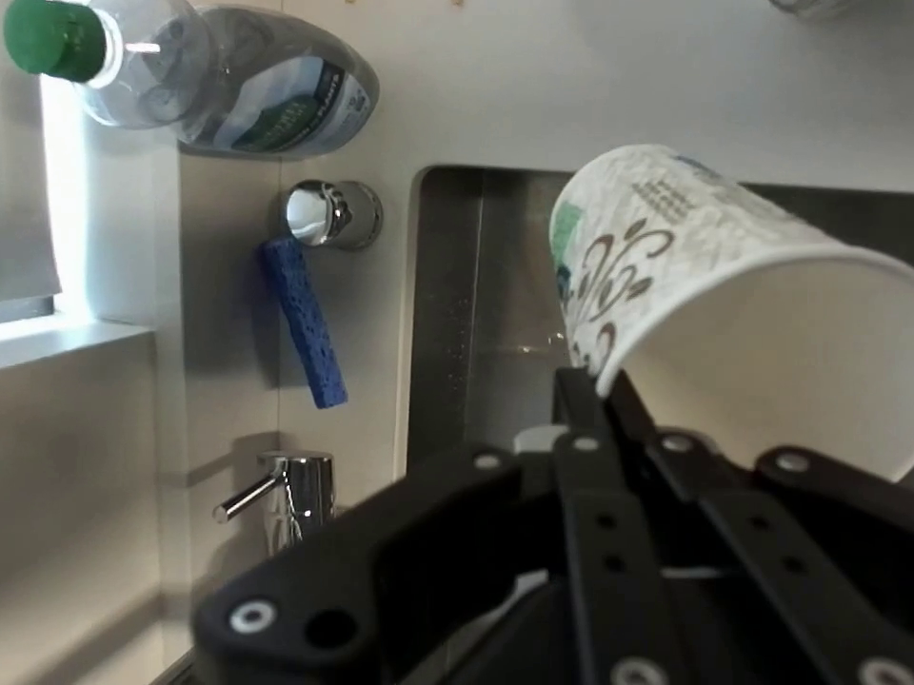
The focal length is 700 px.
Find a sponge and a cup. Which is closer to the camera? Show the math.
Sponge: at (281, 255), depth ≈ 43.2 cm
Cup: at (781, 336), depth ≈ 20.3 cm
Comparison: 20.3 < 43.2
Answer: cup
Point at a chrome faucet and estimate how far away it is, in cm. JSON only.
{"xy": [298, 483], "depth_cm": 44.6}
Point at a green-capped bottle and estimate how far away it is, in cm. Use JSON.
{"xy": [234, 74], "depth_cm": 32.6}
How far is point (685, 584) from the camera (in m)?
0.095
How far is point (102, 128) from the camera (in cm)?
41.1
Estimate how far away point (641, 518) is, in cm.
9.9
